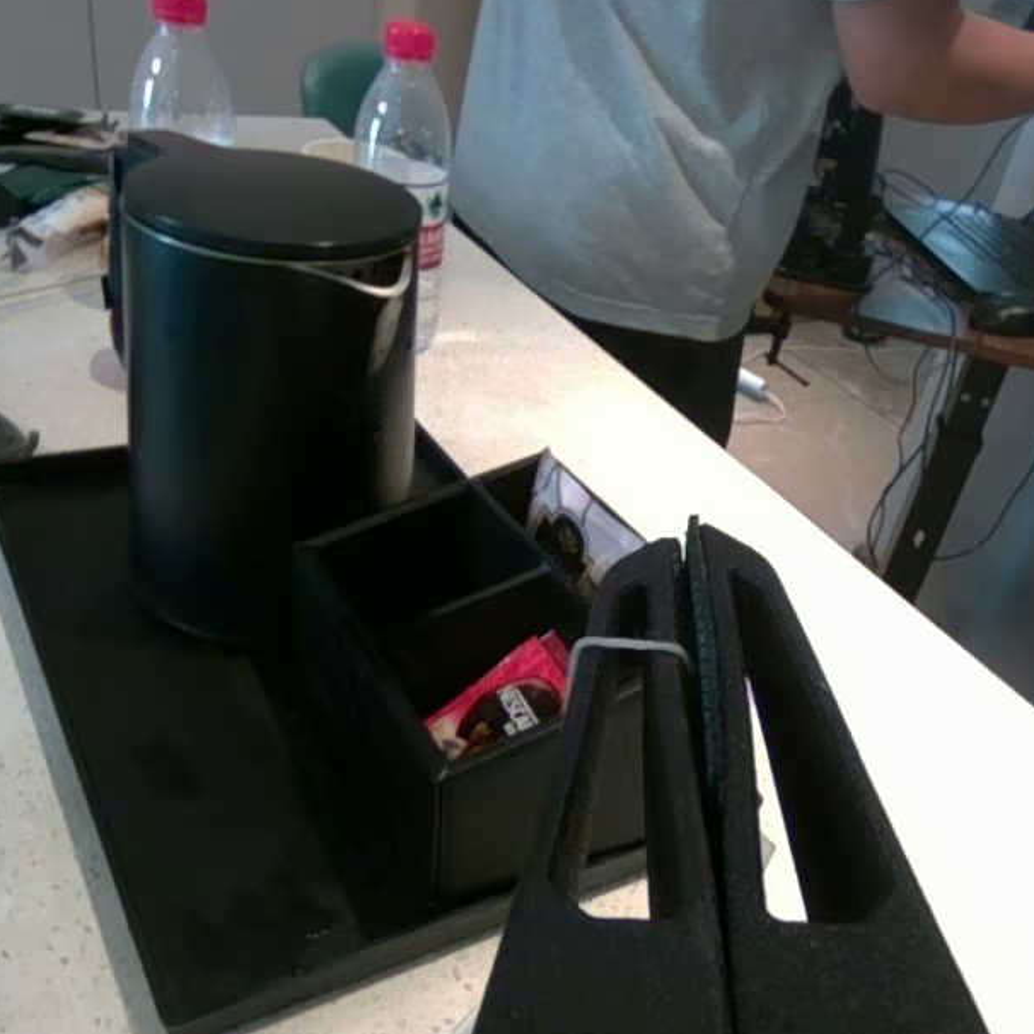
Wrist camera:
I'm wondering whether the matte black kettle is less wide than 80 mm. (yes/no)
no

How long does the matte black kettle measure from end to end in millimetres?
212 mm

